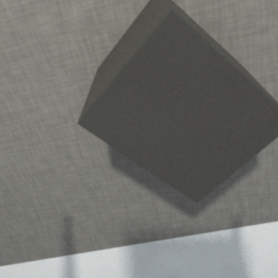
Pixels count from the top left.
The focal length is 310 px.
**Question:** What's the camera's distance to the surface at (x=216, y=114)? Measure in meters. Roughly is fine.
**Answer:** About 0.14m

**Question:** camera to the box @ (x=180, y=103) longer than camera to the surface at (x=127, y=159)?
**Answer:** No

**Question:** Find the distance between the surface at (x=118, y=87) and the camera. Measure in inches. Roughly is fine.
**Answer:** About 5in

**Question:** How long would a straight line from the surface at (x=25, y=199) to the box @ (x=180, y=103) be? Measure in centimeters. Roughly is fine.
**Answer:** About 19cm

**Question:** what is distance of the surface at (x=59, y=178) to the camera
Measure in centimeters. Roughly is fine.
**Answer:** About 26cm

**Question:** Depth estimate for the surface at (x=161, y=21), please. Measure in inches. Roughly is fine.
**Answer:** About 5in

